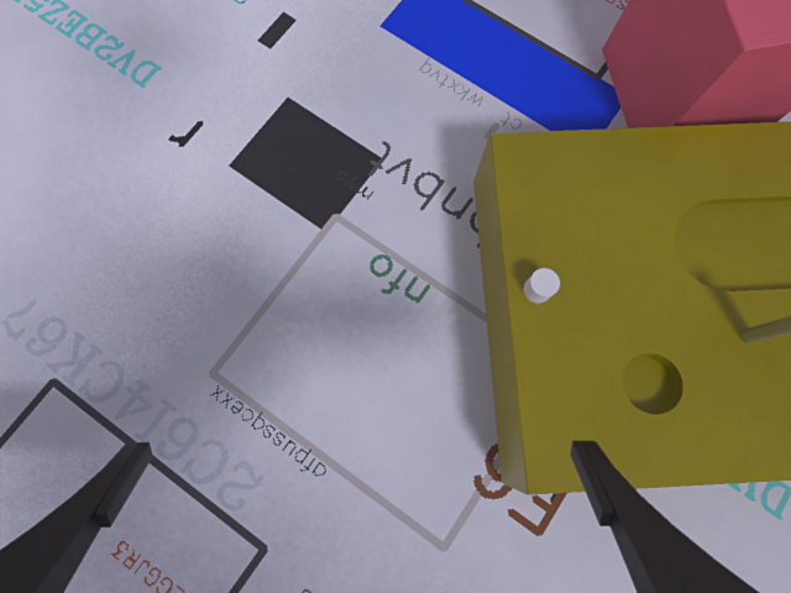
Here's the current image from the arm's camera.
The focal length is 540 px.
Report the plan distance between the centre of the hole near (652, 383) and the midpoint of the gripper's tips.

99 mm

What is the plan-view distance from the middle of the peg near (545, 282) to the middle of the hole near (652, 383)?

50 mm

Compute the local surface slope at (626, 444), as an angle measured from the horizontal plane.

0°

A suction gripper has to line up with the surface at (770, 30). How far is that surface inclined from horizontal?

0°

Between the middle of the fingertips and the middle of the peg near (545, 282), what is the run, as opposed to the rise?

80 mm

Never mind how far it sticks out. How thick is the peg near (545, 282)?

10 mm

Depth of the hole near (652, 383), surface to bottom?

7 mm

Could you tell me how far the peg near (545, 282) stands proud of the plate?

10 mm

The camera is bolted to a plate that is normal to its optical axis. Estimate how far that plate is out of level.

14°

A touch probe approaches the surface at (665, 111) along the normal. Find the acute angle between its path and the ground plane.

0°

